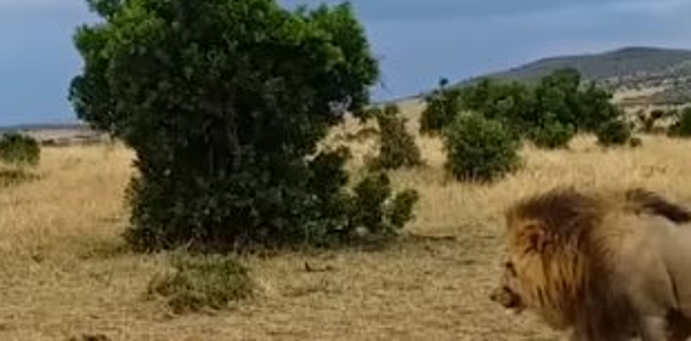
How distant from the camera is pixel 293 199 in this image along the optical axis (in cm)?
1643

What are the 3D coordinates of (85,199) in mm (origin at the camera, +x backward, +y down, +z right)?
(-22449, 475, -4237)

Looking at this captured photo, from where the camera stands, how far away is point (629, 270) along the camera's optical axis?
749 cm

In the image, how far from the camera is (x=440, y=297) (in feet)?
39.8

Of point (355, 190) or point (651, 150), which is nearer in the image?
point (355, 190)

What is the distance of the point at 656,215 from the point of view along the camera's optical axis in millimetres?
7771

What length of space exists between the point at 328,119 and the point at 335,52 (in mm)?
1088

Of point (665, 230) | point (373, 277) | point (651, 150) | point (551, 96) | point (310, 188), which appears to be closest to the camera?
point (665, 230)

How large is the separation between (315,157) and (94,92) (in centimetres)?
919

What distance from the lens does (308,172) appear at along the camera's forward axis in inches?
667

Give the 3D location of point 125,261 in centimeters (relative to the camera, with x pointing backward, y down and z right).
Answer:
(-1525, 101, -243)

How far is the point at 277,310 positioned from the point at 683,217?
475 cm

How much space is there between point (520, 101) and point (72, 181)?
16724 mm

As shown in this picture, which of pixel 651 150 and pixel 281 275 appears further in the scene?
pixel 651 150

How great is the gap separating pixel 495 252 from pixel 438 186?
8.67 meters

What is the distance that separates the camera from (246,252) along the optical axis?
16004mm

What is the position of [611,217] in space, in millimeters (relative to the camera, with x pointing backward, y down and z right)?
(-7707, 253, 1440)

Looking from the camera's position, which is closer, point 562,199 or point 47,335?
point 562,199

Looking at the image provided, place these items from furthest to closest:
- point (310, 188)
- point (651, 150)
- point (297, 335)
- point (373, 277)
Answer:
point (651, 150) > point (310, 188) > point (373, 277) > point (297, 335)

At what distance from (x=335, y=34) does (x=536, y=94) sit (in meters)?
25.4

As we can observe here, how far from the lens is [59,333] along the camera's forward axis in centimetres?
1076

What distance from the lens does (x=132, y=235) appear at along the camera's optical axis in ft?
54.3

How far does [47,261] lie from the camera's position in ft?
50.4
